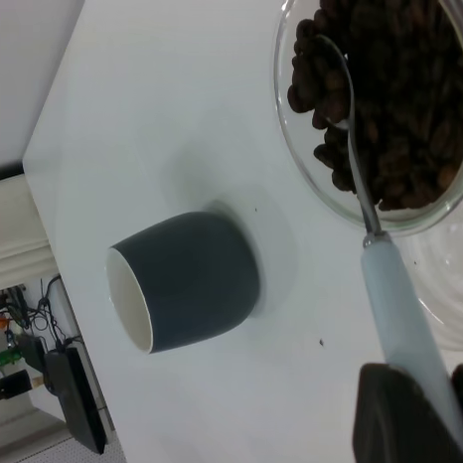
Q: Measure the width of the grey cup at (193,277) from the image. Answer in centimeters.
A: Somewhere near 11.4 cm.
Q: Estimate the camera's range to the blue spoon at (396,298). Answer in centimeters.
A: Around 14.4 cm.
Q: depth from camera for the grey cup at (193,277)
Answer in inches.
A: I'd say 16.1 in.
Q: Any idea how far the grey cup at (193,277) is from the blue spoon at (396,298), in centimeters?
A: Around 26.9 cm, point to point.
